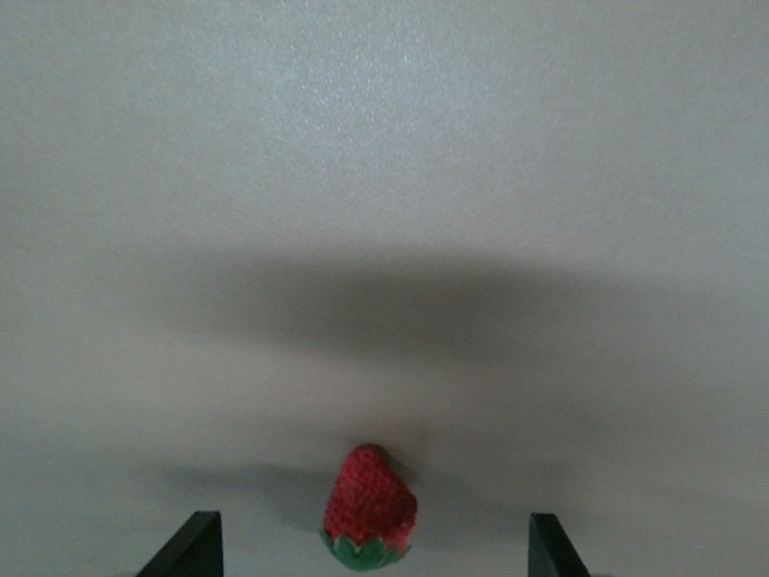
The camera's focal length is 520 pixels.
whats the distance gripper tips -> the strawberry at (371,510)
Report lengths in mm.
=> 5 mm
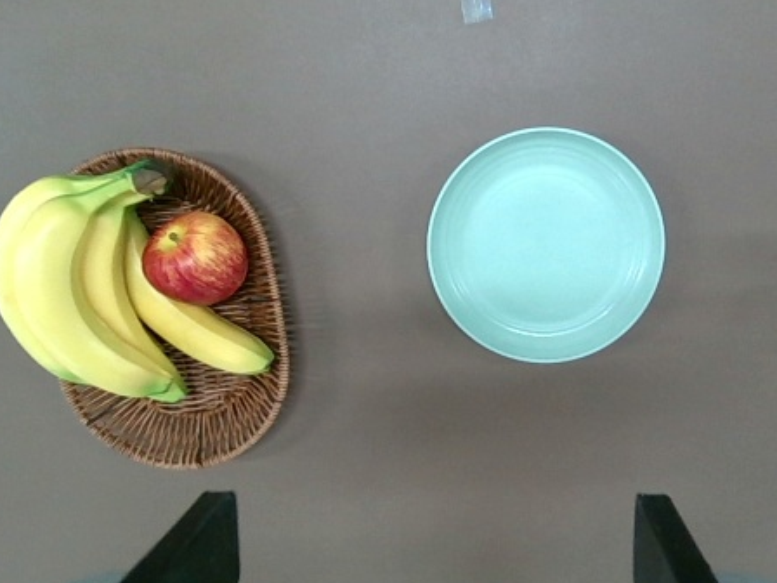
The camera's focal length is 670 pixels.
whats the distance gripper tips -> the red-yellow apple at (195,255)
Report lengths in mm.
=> 419 mm
